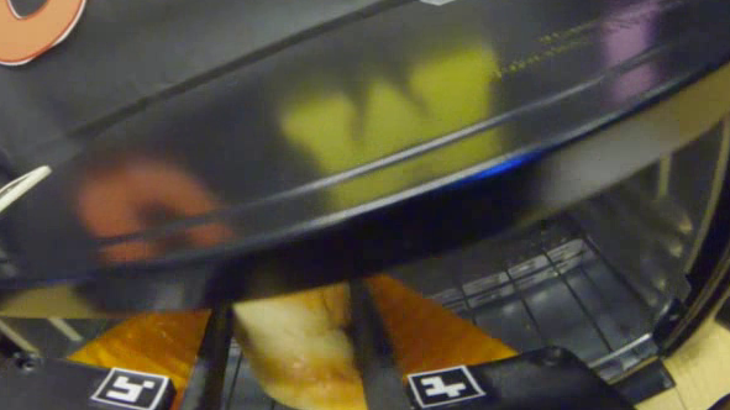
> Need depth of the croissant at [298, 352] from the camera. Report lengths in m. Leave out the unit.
0.117
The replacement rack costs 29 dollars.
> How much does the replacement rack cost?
The replacement rack costs 29 dollars.
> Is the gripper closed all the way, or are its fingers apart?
The gripper's fingers are apart, with a bread-like item between them.
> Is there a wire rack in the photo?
Yes, there is a wire rack in the photo.
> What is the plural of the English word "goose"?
The plural of "goose" is "geese".
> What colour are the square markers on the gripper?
The square markers are black and white.
